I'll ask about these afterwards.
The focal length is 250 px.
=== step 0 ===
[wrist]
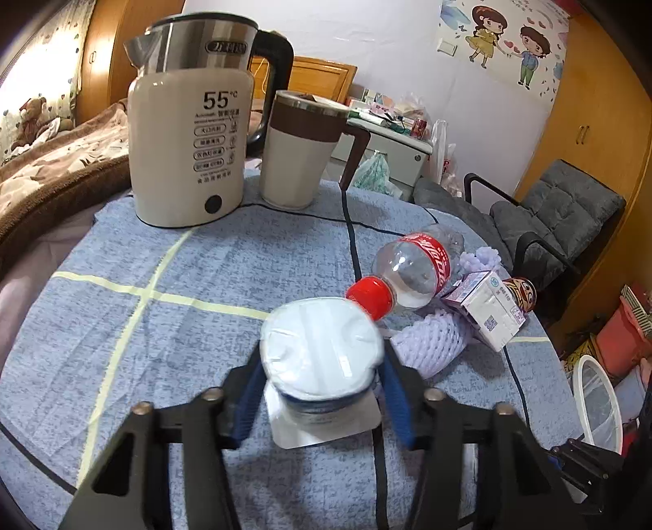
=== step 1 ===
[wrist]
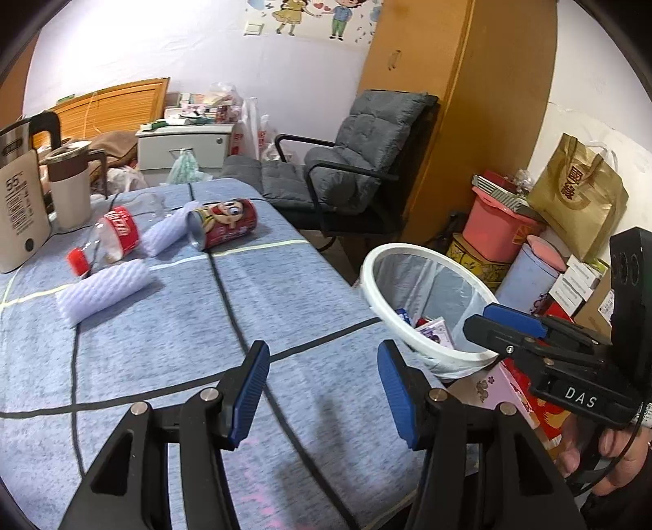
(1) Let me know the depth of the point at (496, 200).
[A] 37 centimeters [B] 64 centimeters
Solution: B
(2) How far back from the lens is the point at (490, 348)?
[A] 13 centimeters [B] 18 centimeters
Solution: A
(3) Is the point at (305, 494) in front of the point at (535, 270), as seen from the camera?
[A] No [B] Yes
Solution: B
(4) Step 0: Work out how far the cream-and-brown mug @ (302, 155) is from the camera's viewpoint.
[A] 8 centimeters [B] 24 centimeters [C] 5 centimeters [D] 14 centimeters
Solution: B
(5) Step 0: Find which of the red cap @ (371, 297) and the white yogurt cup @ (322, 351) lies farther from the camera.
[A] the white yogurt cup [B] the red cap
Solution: B
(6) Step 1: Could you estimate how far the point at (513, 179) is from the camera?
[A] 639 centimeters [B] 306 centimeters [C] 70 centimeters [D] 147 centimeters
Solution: C
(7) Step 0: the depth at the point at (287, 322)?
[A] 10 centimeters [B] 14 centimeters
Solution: A
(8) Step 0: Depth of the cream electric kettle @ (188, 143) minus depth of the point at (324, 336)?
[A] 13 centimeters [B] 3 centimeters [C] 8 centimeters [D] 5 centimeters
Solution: C
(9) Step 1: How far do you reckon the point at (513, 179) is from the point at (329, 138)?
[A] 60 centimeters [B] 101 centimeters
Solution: B
